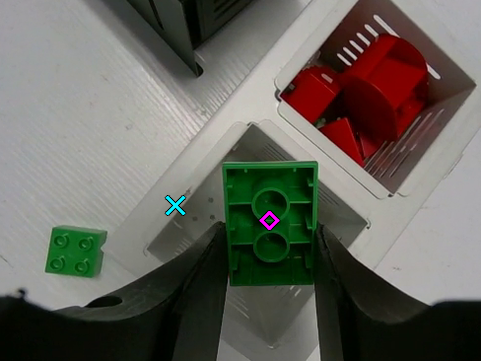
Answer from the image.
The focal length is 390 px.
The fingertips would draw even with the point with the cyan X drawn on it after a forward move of 2cm.
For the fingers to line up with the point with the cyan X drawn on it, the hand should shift 4cm to the left.
